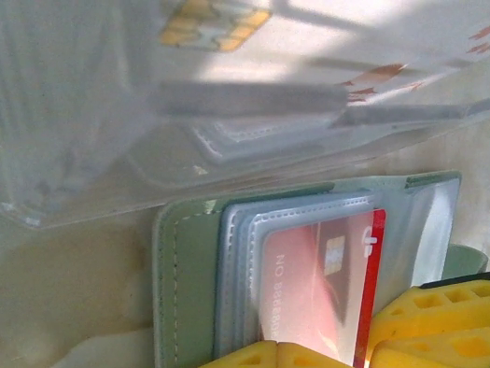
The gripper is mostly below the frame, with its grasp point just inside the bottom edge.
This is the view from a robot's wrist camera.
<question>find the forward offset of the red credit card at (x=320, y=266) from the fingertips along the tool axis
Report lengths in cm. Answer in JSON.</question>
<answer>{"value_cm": 1.6}</answer>
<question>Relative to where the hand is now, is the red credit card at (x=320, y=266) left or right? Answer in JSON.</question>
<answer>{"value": "right"}</answer>
